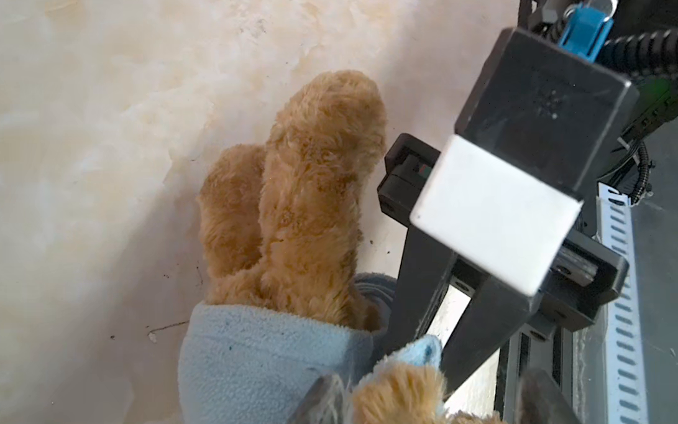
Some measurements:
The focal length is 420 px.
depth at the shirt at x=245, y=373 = 17.4 centimetres
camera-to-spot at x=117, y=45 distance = 39.0 centimetres
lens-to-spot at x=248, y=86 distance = 39.3 centimetres
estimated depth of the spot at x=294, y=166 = 18.0 centimetres
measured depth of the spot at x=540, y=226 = 7.9 centimetres
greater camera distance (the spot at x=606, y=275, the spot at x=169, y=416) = the spot at x=169, y=416
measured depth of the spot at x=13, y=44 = 37.7 centimetres
